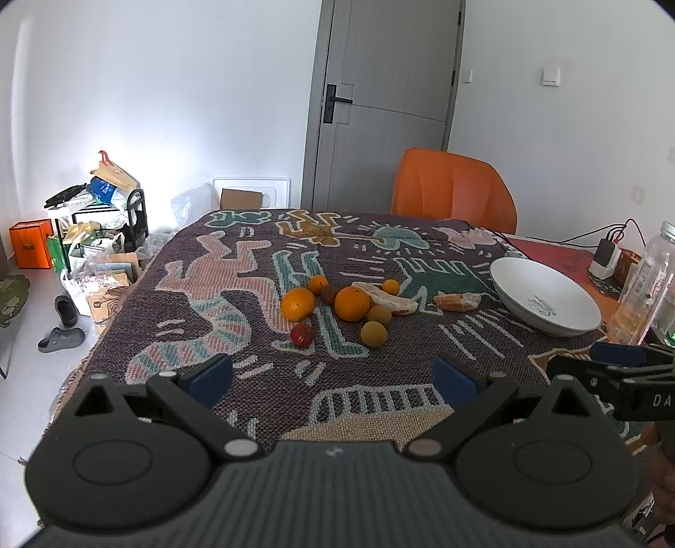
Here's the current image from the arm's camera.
distance from the spot at (390, 22) to the spot at (217, 133) in m? Roughly is fine.
1.2
Give the depth of the spot at (268, 293) relative to the camera. [m] Roughly is fine.
0.4
Please verify whether the lens is less than 0.84 meters from the spot at (102, 157). (yes/no)
no
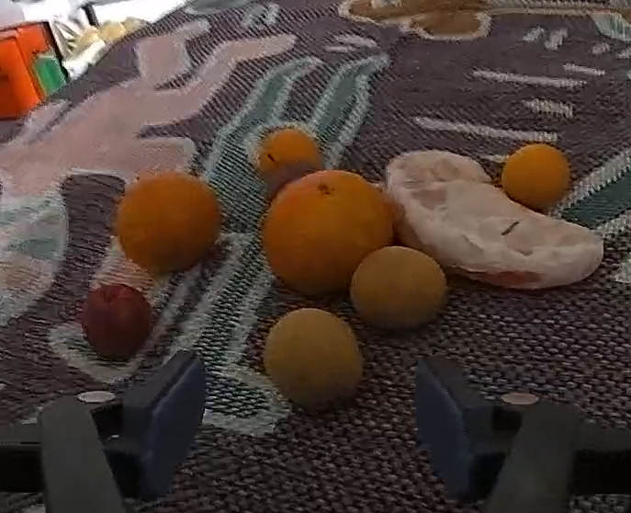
distance from the spot at (304, 273) to the spot at (107, 256) in m? Roughly is fine.
0.1
Give the depth of the spot at (336, 369) relative to the camera. [m] Roughly is fine.
0.2
Please verify whether the lens is less than 0.1 meters from the spot at (535, 152). (yes/no)
no
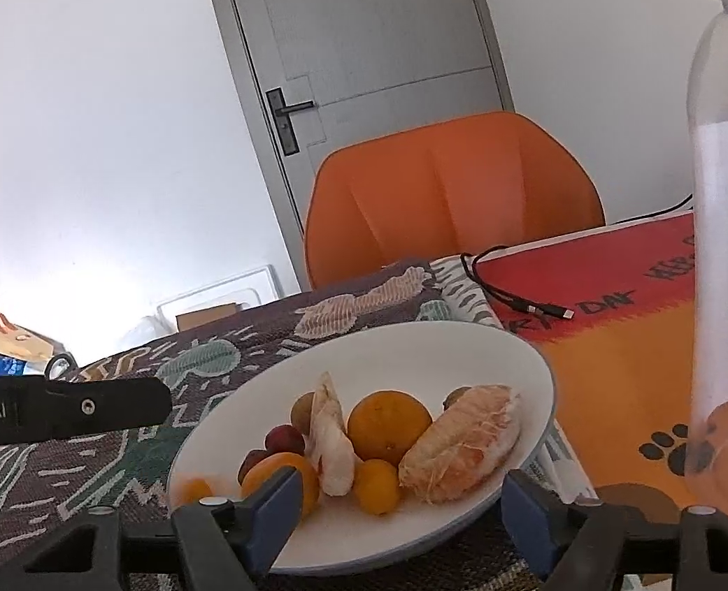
distance from the spot at (725, 22) to the spot at (619, 177) in m? Roughly is fine.
1.1
Give the depth of the spot at (498, 408) relative to the camera. [m] Roughly is fine.
0.2
Please verify whether the lens is less than 0.3 meters from the spot at (725, 22). (yes/no)
yes
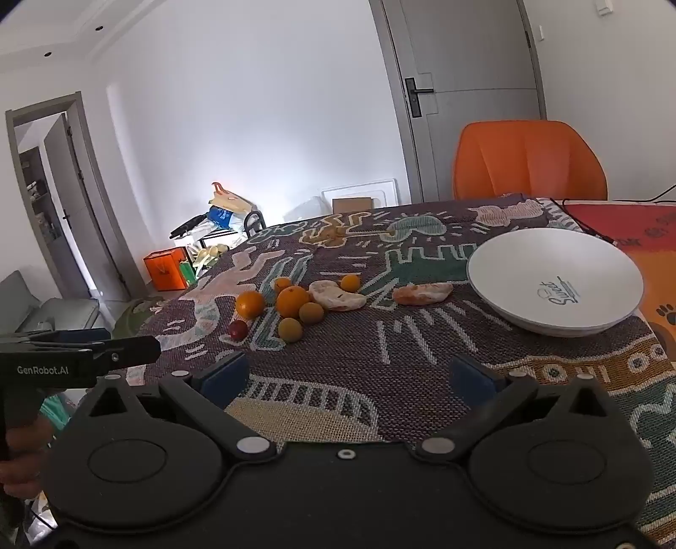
distance from the spot at (471, 247) to the spot at (94, 316) in m? Roughly is fine.
1.7
Give the depth of the spot at (94, 316) relative to the camera. [m] Roughly is fine.
1.2
Please verify whether the lens is less than 0.2 meters from the spot at (471, 247). (yes/no)
no
